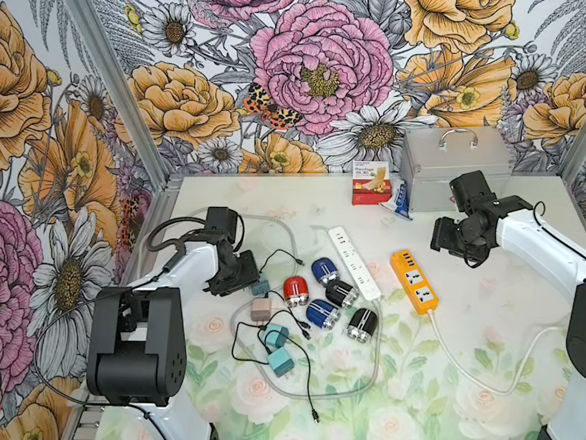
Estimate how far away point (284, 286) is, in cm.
98.8
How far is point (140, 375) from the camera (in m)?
0.480
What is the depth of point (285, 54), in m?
0.985
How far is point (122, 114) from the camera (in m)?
1.064
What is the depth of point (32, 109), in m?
0.761
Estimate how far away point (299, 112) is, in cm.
111.3
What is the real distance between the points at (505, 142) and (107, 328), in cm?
105.5
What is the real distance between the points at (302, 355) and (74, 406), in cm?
46.4
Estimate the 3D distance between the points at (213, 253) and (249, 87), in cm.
53.3
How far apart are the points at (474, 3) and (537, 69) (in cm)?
24.2
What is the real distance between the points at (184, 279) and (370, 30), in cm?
67.7
